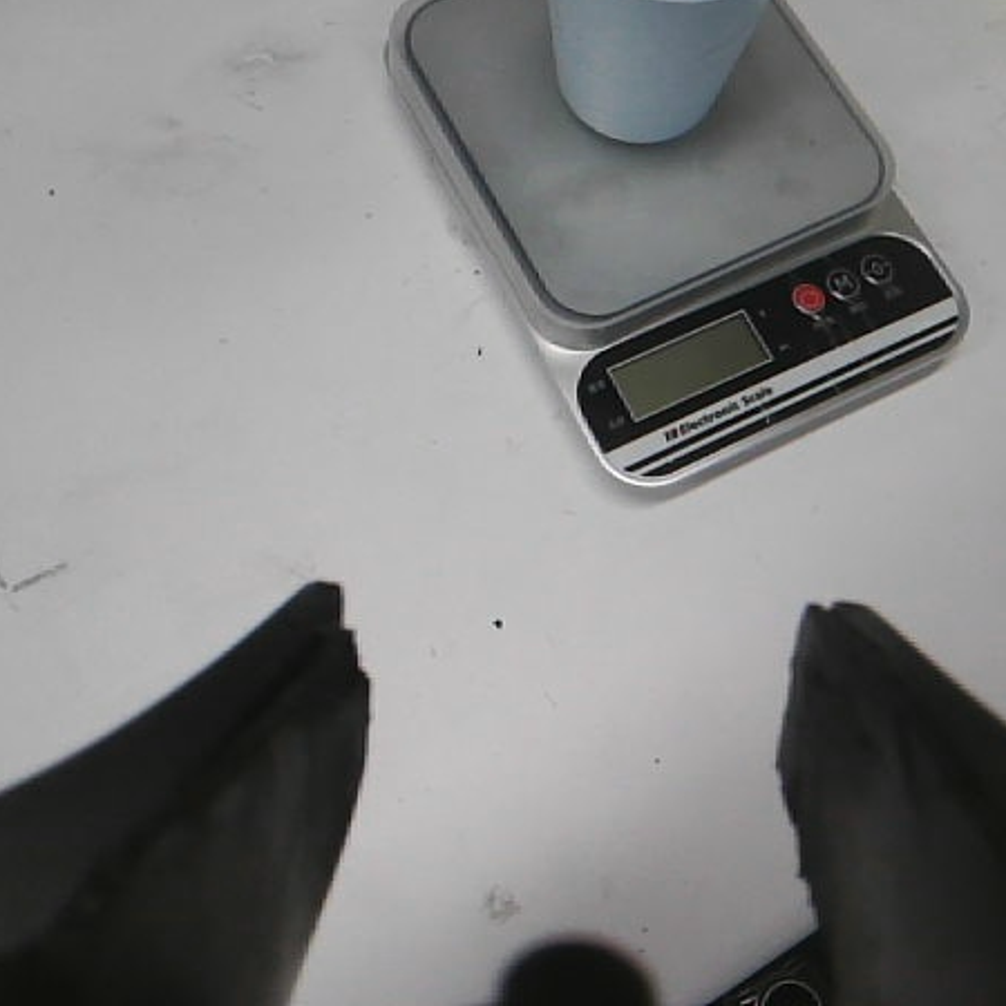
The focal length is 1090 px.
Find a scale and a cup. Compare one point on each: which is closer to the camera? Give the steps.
Scale: at (725, 285), depth ~ 37.4 cm
Cup: at (656, 12), depth ~ 30.3 cm
Compare the depths: 30.3 < 37.4
Answer: cup
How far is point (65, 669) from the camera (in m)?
0.334
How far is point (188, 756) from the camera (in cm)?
8.2
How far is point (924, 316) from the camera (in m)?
0.384
